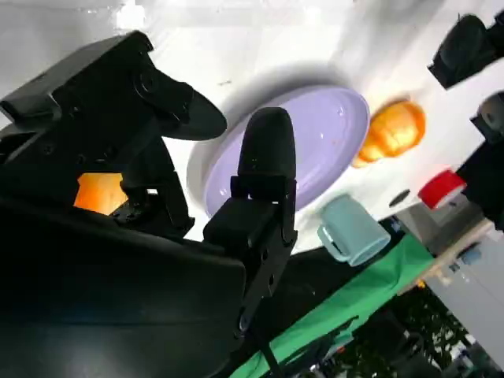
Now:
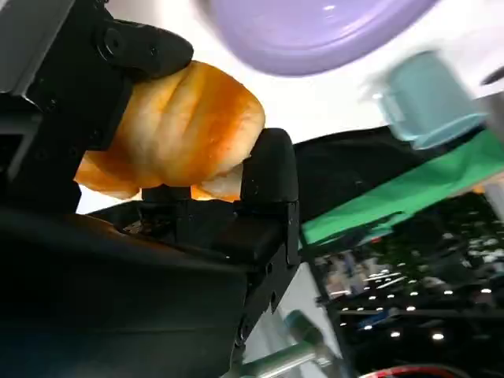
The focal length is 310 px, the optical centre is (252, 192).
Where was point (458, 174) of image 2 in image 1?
[396, 274]
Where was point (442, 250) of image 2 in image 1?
[406, 351]
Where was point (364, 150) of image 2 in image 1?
[313, 263]
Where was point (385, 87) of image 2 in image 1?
[319, 220]
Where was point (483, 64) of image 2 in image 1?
[383, 196]
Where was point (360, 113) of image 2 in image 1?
[304, 239]
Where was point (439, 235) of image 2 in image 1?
[400, 334]
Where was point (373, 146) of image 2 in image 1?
[320, 258]
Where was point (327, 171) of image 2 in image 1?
[285, 286]
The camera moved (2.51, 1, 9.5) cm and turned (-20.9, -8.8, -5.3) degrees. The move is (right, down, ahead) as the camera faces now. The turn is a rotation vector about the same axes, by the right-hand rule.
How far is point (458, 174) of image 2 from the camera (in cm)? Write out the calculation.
In image 1: (396, 274)
Lens distortion: small
Without the rotation = (396, 274) rotated by (20.9, 8.8, 5.3) degrees = (449, 177)
Parallax in x = 449 - 458 = -9 px, too small to triangulate
Estimated depth: about 92.9 cm
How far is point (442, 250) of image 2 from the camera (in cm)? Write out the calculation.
In image 1: (406, 351)
Lens distortion: small
Without the rotation = (406, 351) rotated by (20.9, 8.8, 5.3) degrees = (437, 248)
Parallax in x = 437 - 442 = -5 px, too small to triangulate
Estimated depth: about 197.7 cm
